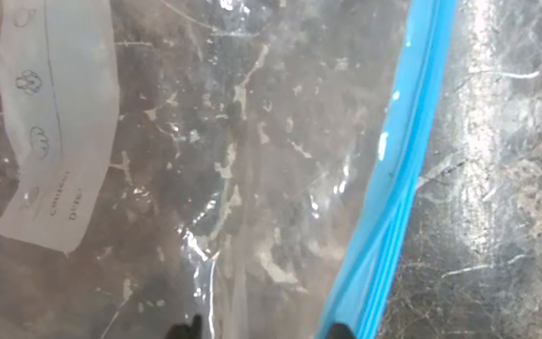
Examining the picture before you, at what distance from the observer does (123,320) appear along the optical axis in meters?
0.217

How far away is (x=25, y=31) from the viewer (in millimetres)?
178

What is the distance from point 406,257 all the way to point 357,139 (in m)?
0.053

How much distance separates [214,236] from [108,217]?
0.051 m

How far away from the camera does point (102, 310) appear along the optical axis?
0.216 metres

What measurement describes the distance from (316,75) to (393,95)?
1.24 inches

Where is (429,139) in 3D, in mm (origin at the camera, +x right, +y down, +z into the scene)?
(64, -12, 173)

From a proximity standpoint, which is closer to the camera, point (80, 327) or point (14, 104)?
point (14, 104)

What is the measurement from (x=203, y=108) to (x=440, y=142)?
0.099 metres

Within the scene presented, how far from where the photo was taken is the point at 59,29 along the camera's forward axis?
0.176m

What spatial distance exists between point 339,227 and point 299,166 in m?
0.030

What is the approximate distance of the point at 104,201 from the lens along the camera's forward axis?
0.651 feet

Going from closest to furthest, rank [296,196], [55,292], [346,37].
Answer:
1. [346,37]
2. [296,196]
3. [55,292]

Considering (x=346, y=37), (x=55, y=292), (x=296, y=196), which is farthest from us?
(x=55, y=292)

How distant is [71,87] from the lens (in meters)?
0.183

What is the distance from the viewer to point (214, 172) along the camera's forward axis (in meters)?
0.188

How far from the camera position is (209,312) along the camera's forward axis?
21.0cm

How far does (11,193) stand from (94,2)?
0.096m

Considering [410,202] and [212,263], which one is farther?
[212,263]

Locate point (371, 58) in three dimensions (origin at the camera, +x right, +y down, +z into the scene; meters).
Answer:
(0.040, -0.042, 0.166)

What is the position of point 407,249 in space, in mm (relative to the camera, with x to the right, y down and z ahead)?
(58, 30, 189)

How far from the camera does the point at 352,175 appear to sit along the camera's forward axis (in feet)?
0.595
